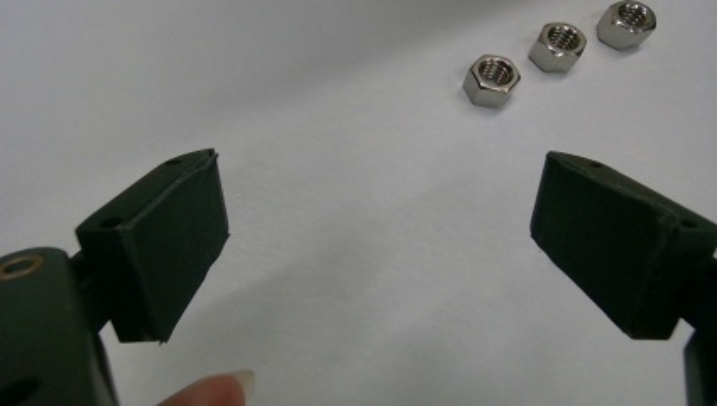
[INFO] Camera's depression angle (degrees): 67
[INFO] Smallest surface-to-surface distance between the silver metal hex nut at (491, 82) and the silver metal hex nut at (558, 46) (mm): 18
